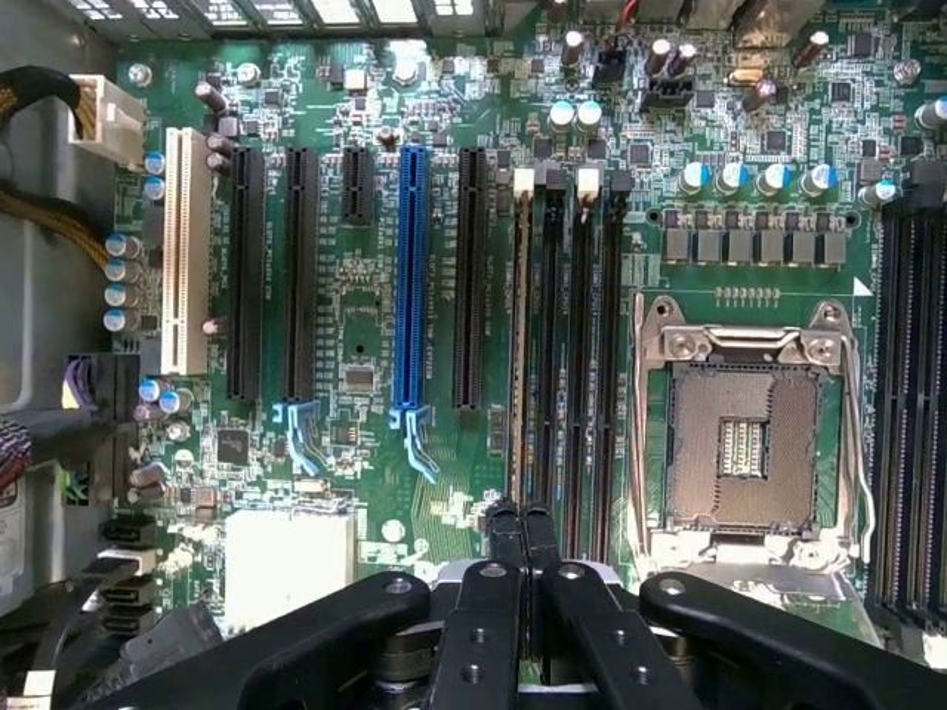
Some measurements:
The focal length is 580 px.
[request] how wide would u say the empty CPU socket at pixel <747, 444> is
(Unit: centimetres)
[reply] My estimate is 4.7 cm.
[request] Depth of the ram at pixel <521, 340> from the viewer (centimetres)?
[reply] Roughly 20.2 cm from the viewpoint.
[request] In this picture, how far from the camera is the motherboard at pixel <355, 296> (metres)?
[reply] Close to 0.211 m.
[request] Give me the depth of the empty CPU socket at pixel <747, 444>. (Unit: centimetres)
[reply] 19.9 cm or so.
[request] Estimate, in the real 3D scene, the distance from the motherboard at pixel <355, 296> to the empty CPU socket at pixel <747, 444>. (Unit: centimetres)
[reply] Estimated: 14.7 cm.
